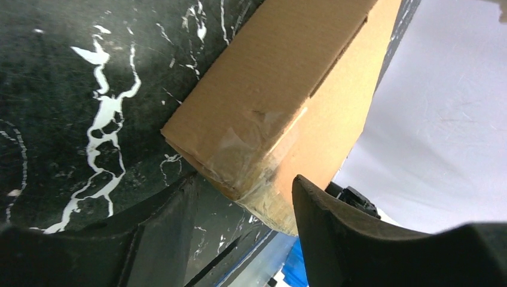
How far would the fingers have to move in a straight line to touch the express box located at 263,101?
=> The fingertips are 4 cm from the express box located at 263,101.
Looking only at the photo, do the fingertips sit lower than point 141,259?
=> No.
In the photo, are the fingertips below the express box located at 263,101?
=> Yes.
